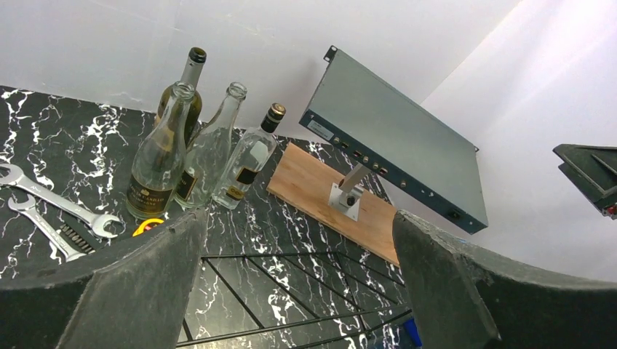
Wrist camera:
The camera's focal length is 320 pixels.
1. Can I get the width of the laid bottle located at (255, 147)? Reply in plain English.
Close to 6.4 cm.
